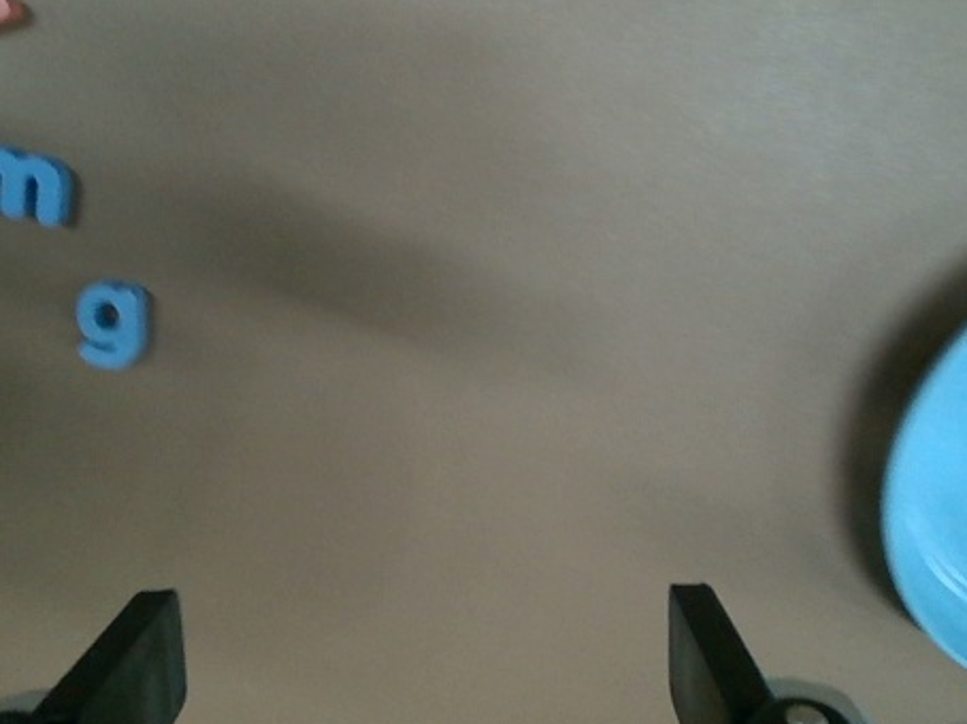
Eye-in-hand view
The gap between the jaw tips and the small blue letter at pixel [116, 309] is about 210 millimeters.
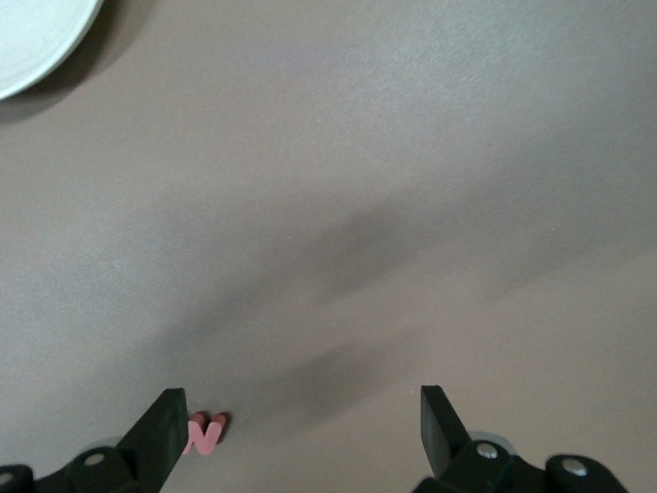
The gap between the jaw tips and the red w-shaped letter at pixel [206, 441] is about 118 millimeters.
